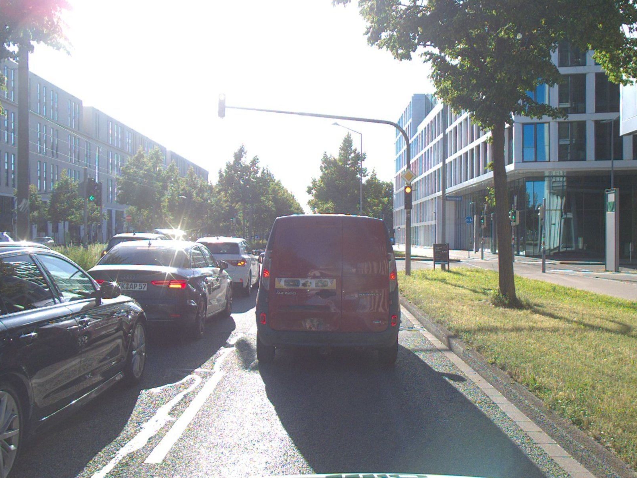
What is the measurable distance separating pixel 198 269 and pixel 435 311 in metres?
4.75

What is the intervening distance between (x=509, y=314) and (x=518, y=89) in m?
4.66

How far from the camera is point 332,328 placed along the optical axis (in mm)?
7436

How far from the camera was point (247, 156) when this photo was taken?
69.6 metres

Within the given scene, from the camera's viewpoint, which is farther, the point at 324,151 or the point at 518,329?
the point at 324,151

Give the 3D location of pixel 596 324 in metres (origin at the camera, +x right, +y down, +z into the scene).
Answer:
(4.67, 1.36, 10.61)

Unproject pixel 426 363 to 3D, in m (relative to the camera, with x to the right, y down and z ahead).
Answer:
(1.36, 1.49, 8.04)

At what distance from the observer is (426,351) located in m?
9.00

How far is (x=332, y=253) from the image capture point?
24.5ft

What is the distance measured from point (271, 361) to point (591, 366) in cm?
361

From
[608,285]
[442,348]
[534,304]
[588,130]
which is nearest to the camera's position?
[442,348]

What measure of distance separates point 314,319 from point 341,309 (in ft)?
1.11

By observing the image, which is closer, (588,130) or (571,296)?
(571,296)

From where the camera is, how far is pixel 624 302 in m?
16.1

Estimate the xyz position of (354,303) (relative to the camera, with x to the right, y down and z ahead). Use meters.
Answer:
(0.41, 0.71, 7.41)

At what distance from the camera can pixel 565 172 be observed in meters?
49.9

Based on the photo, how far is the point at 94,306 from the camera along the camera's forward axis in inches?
228

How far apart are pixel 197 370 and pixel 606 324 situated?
7.02m

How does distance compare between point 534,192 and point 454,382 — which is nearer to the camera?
point 454,382

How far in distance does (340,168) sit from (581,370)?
2364 inches

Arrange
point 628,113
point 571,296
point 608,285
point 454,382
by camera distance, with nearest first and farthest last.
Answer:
point 454,382, point 571,296, point 608,285, point 628,113

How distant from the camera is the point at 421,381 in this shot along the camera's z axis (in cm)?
701

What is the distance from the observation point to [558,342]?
857 cm
